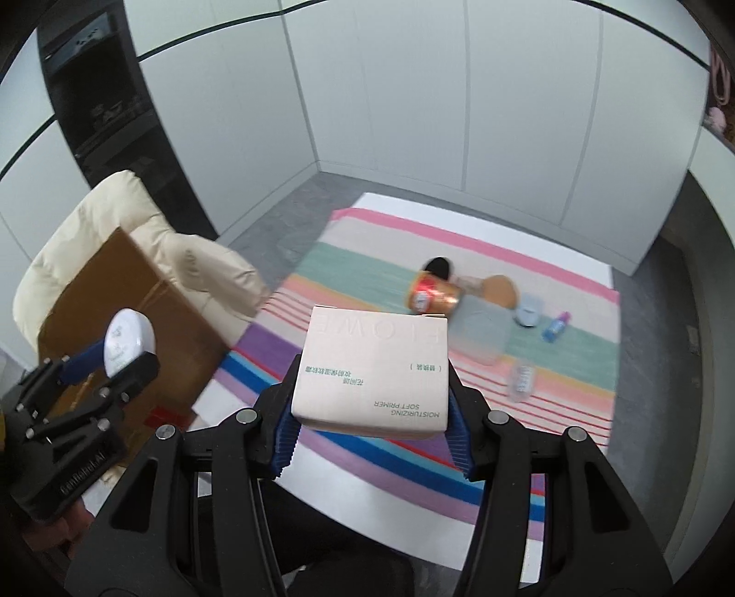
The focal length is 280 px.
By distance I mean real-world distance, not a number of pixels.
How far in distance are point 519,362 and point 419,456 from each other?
17.9 centimetres

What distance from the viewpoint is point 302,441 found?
304 mm

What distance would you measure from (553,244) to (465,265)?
0.197 meters

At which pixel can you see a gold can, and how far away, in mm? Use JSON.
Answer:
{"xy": [432, 294], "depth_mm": 353}

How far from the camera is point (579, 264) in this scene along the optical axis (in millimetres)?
409

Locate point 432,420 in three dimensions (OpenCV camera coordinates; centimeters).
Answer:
(2.0, 4.2, 8.2)

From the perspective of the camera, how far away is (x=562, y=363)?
1.032ft

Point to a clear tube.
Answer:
(521, 381)

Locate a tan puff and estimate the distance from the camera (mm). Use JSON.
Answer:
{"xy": [500, 289], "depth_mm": 384}

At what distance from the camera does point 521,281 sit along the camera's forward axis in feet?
1.337

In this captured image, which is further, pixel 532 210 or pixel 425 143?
pixel 425 143

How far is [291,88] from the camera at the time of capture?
45.90 inches

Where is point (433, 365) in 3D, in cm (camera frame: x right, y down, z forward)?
(2.2, 2.6, 9.0)

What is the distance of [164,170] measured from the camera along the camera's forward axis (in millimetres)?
848

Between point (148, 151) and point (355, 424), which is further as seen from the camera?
point (148, 151)

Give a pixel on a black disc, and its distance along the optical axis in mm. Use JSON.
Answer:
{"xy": [437, 266], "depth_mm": 413}

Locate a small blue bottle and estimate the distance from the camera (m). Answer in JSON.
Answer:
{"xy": [556, 326], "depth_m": 0.331}

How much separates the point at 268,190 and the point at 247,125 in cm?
38.8

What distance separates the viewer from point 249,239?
1302 millimetres

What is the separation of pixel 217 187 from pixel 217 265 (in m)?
0.911

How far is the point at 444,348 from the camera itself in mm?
93

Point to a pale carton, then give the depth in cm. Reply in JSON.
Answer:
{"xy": [375, 372], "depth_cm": 9.0}

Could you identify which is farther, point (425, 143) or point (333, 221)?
point (425, 143)
